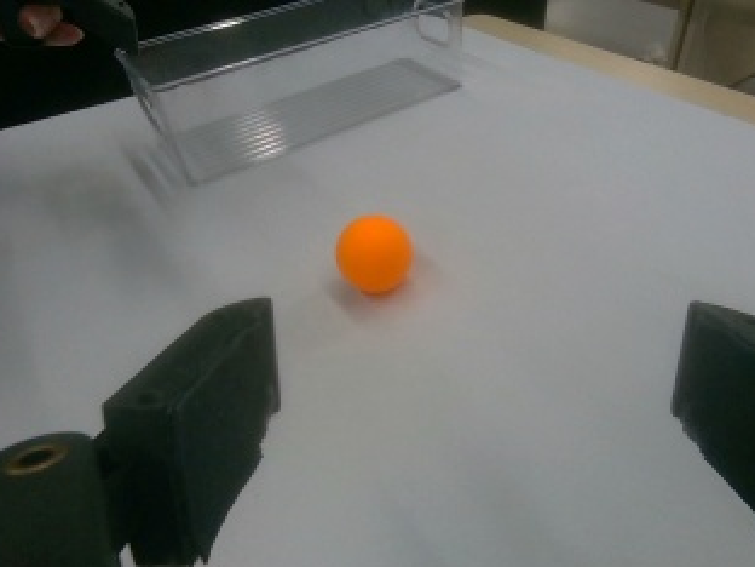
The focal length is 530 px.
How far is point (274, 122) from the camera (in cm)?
39.1
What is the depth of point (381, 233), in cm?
26.5
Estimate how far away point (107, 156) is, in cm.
42.0
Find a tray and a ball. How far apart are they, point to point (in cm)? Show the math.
Tray: at (291, 93), depth ~ 38.6 cm
Ball: at (376, 255), depth ~ 26.3 cm
Offset across the image ~ 14.8 cm
Depth offset = 38.6 - 26.3 = 12.3 cm
Total distance = sqrt(offset across the image**2 + depth offset**2) = sqrt(14.8**2 + 12.3**2) = 19.2 cm
